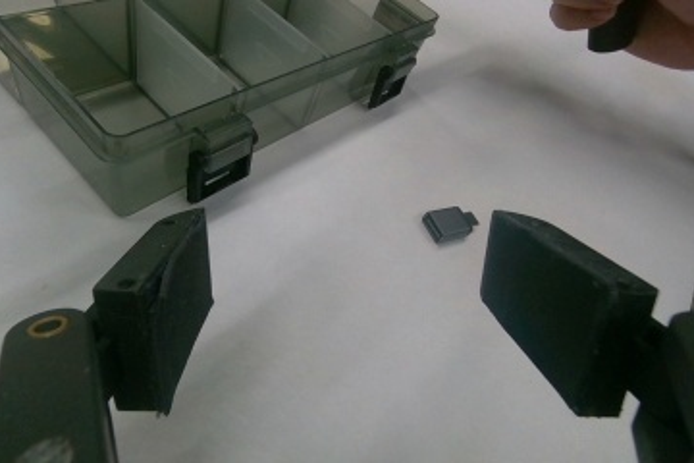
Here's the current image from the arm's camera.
The adapter at (450, 224) lies at roughly 19 cm from the camera.
